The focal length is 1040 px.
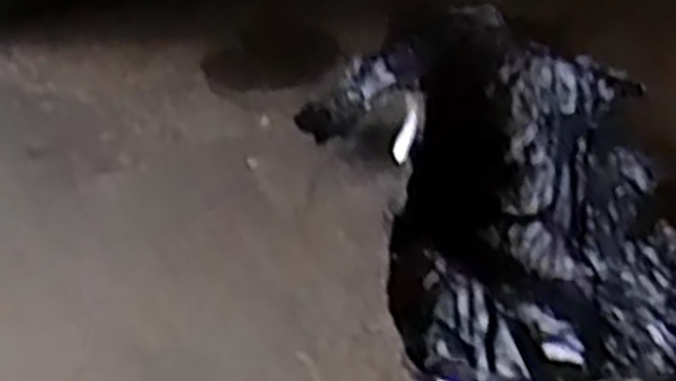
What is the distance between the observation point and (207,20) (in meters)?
1.114

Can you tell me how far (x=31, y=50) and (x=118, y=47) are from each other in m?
0.088

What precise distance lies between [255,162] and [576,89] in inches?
11.52

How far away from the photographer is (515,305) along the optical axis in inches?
32.99

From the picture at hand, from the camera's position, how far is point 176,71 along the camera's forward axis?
1.047m

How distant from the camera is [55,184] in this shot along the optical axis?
2.920ft

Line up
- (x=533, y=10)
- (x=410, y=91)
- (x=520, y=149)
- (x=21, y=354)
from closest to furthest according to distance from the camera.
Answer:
1. (x=21, y=354)
2. (x=410, y=91)
3. (x=520, y=149)
4. (x=533, y=10)

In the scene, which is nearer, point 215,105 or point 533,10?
point 215,105

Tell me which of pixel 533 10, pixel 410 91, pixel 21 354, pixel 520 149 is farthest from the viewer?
pixel 533 10

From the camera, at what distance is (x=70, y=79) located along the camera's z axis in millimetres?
1005

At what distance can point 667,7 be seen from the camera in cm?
132.7

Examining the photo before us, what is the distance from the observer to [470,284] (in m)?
0.815

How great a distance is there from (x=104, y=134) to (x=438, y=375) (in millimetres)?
380

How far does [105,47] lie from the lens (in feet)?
3.466

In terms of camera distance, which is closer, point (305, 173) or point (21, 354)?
point (21, 354)

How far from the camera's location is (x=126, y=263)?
0.831 m

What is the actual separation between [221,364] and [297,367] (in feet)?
0.186

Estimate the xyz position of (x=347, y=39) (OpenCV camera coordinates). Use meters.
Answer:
(0.010, -0.156, 1.077)

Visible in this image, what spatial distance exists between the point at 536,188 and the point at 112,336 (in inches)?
15.19

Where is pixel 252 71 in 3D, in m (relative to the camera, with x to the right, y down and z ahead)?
(-0.087, -0.120, 1.055)

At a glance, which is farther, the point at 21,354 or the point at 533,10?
the point at 533,10

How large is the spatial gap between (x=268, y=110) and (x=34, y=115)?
0.218 meters

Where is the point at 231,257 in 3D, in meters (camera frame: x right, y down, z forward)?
(-0.087, 0.055, 0.854)
